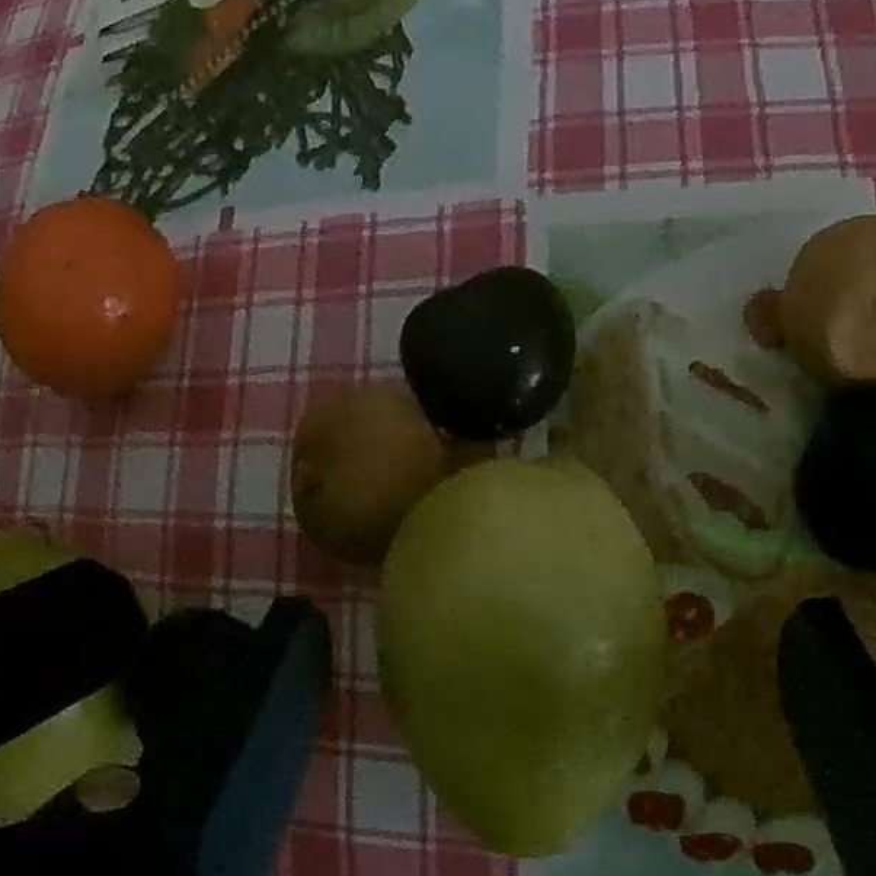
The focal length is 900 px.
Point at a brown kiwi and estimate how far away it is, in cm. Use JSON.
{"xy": [371, 472], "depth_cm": 12.8}
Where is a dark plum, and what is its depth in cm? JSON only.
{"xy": [488, 351], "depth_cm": 13.2}
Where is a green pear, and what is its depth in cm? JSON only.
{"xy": [524, 646], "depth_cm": 10.5}
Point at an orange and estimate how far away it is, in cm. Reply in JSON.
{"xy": [88, 297], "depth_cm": 14.2}
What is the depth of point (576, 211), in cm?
15.6
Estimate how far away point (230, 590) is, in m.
0.151
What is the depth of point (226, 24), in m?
0.187
